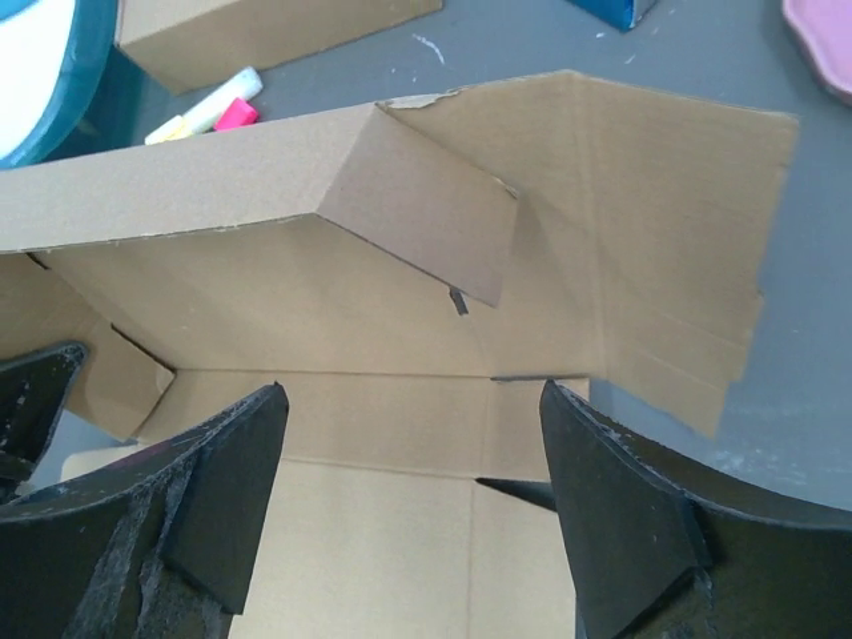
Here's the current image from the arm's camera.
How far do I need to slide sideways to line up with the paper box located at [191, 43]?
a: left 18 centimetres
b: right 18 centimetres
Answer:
a
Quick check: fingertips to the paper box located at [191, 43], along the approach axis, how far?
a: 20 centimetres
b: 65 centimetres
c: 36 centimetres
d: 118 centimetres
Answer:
c
